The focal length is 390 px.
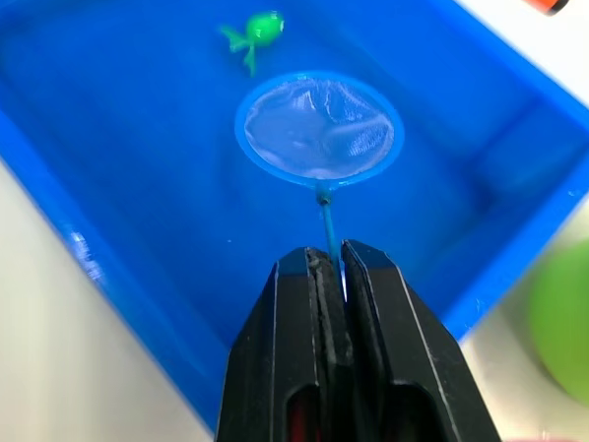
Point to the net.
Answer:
[319,129]

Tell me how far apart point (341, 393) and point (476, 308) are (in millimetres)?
97

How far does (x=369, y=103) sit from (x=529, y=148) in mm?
88

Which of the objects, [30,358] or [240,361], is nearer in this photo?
[240,361]

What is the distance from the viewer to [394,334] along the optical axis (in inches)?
2.39

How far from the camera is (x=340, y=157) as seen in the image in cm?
16.9

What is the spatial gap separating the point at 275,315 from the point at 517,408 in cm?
18.6

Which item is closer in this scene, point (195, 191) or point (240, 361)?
point (240, 361)

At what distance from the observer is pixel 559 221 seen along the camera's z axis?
157 millimetres

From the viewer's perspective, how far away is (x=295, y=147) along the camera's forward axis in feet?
0.565

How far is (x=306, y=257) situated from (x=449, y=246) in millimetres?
146

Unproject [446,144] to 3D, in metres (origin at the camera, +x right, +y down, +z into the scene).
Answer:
(0.088, -0.044, 0.220)

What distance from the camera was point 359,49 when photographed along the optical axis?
229 mm

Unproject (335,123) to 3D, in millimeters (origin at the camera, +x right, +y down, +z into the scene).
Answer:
(19, -46, 180)

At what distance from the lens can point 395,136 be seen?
0.173 meters

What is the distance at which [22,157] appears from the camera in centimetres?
14.0

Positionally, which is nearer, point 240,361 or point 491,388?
point 240,361

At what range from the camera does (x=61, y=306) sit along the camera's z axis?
180 millimetres
